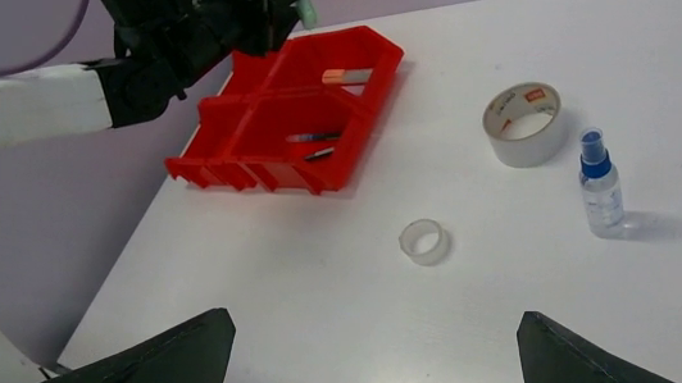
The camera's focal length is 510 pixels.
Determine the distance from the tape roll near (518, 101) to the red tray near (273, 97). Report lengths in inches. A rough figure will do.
~14 inches.
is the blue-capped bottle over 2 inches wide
No.
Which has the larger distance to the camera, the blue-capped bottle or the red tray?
The red tray.
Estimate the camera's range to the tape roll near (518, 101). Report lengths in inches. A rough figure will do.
~23 inches.
